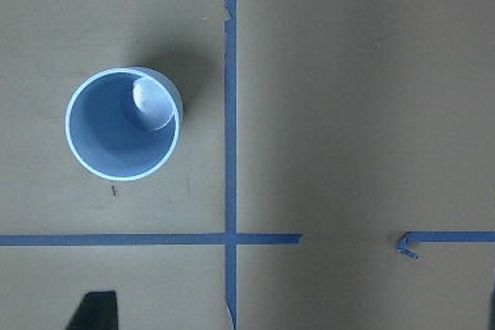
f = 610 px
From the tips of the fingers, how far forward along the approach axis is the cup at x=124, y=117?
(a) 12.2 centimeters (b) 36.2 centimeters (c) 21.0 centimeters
(b)
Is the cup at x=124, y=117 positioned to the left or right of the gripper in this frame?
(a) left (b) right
(a)
